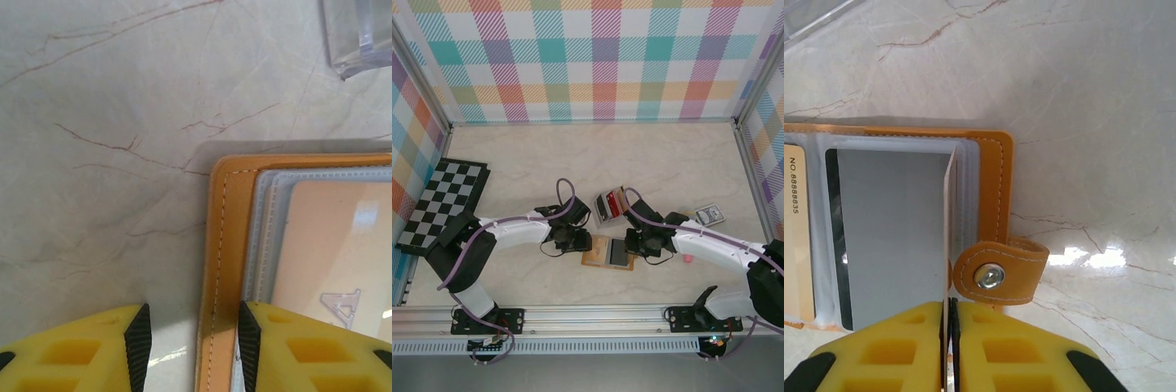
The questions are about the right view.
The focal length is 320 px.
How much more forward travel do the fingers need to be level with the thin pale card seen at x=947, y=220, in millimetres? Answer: 34 mm from the fingertips.
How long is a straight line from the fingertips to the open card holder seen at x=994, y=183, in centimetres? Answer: Something like 5.2 cm.
